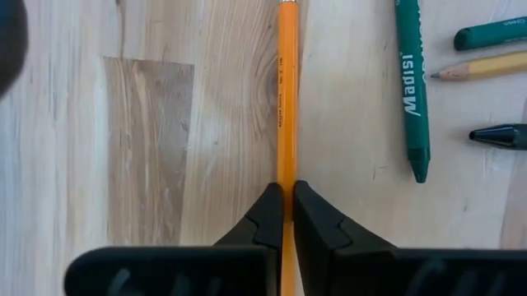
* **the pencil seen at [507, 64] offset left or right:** 8 cm to the right
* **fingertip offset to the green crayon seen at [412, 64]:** 4 cm to the right, 5 cm up, 1 cm forward
